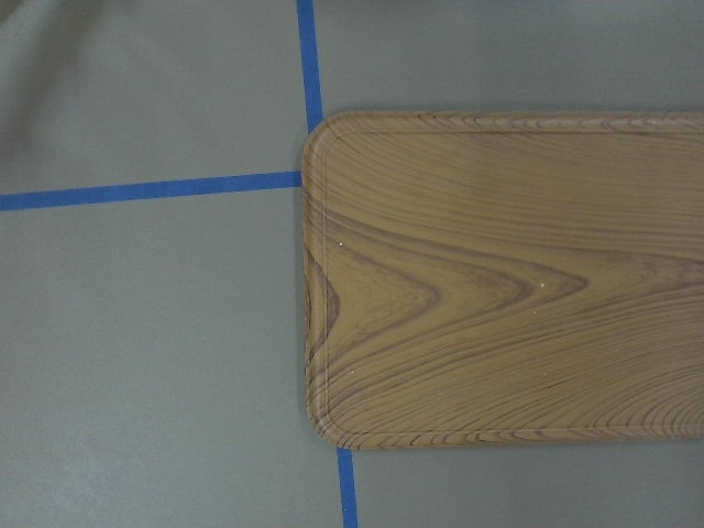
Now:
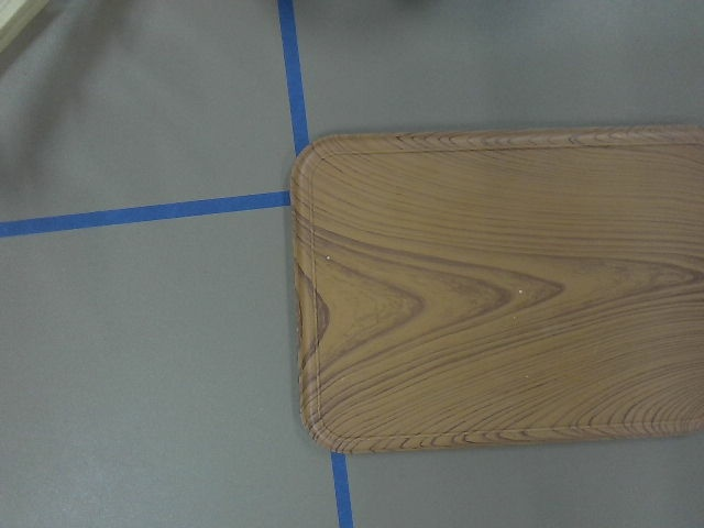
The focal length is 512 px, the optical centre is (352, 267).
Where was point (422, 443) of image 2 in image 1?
[433, 441]
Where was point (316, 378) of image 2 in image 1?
[324, 371]
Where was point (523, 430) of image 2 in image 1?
[538, 430]
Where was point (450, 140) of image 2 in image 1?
[475, 121]
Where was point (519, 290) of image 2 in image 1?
[541, 284]
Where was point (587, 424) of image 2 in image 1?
[605, 424]
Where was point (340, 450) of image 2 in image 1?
[347, 446]
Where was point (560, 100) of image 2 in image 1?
[593, 82]
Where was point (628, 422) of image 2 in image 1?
[648, 424]
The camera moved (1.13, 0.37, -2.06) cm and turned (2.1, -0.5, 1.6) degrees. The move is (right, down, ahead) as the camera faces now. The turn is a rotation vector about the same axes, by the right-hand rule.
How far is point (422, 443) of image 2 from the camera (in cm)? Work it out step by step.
In image 1: (433, 441)
Lens distortion: small
Corrected for the turn = (433, 441) rotated by (-2.1, 0.5, -1.6) degrees = (444, 460)
Disparity in x = 444 - 422 = 22 px
Pixels from centre = 444 - 352 = 92 px
Depth = (focal length × move right - pixels from centre × move ahead) / disparity = (512 × 1.13 - 92 × (-2.06)) / 22 = (578.56 - (-189.52)) / 22 = 768.08 / 22 = 34.9 cm
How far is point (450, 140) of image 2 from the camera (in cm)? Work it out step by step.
In image 1: (475, 121)
Lens distortion: small
Corrected for the turn = (475, 121) rotated by (-2.1, 0.5, -1.6) degrees = (475, 137)
Disparity in x = 475 - 450 = 25 px
Pixels from centre = 475 - 352 = 123 px
Depth = (focal length × move right - pixels from centre × move ahead) / disparity = (512 × 1.13 - 123 × (-2.06)) / 25 = (578.56 - (-253.38)) / 25 = 831.94 / 25 = 33.3 cm
